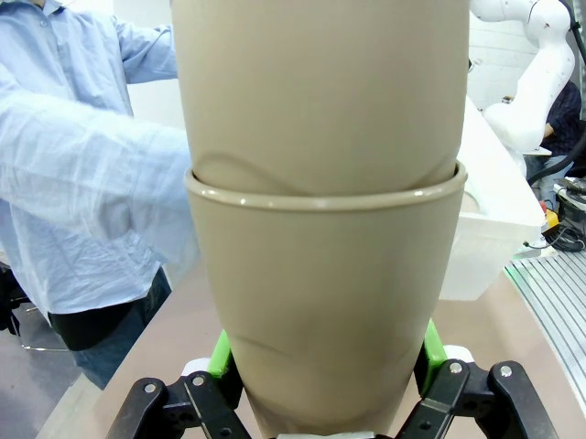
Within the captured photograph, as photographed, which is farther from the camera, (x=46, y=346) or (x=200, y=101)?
(x=46, y=346)

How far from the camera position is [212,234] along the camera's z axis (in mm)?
75

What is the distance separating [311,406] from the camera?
0.307 feet

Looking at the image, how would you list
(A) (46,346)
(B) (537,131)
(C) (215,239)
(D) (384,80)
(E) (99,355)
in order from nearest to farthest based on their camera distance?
1. (D) (384,80)
2. (C) (215,239)
3. (E) (99,355)
4. (B) (537,131)
5. (A) (46,346)

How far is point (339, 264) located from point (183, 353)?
16.96 inches

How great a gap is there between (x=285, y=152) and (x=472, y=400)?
9.0cm

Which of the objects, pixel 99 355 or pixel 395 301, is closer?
pixel 395 301

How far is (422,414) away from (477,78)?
3663 mm

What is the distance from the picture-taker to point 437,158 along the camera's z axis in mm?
65

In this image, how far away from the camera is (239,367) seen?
10.2 cm

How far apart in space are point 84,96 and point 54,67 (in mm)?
80

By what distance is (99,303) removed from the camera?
1.564 ft

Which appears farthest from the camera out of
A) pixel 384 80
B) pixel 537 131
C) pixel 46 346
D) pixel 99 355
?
pixel 46 346

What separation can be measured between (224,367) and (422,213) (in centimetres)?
8.1

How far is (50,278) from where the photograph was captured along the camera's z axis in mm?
422

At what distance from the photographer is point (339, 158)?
60mm

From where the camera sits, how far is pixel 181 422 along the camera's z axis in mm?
88

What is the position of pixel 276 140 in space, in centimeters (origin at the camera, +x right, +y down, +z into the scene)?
(-0.3, -1.6, 6.0)

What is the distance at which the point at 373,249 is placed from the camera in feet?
0.22

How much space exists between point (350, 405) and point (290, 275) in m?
0.06

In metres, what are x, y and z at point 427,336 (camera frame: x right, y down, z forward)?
(0.050, 0.042, 0.113)

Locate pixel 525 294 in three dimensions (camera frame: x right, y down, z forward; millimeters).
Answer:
(554, 168, 648)

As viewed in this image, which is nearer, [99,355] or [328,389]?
[328,389]
